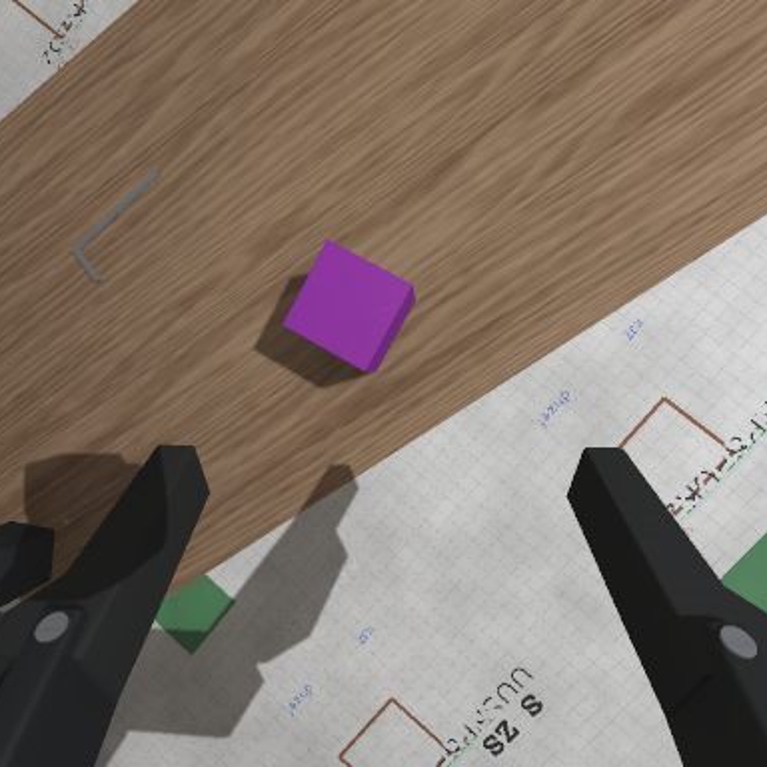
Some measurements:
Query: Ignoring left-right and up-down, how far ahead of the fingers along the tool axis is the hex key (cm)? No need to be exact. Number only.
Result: 19
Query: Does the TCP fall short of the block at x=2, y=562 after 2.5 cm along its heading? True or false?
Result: true
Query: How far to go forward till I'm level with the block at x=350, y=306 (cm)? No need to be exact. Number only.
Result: 11
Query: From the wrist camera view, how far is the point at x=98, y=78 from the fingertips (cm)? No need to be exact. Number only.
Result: 32
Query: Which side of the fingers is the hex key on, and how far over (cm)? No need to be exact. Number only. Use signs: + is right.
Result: -17
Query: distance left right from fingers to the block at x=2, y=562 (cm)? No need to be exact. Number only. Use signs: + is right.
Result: -22
